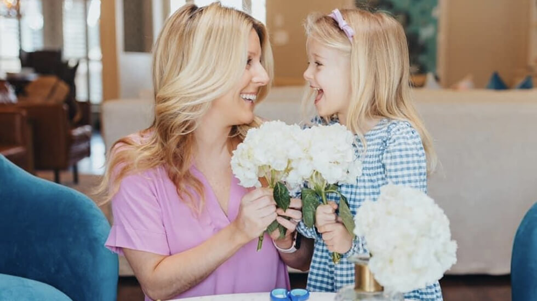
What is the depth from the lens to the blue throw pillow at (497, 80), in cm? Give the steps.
Edges: (486, 87), (508, 87)
True span parallel to the image plane ≈ 21.8 cm
Span in pixels = 508 - 486 = 22 px
Focal length ≈ 600 px
Distance from the camera = focal length * true span / span in pixels = 600 * 21.8 / 22 = 594.5 cm
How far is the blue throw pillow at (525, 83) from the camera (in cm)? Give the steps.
Edges: (514, 87), (533, 87)
True span parallel to the image plane ≈ 17.7 cm
Span in pixels = 533 - 514 = 19 px
Distance from the camera = focal length * true span / span in pixels = 600 * 17.7 / 19 = 558.9 cm
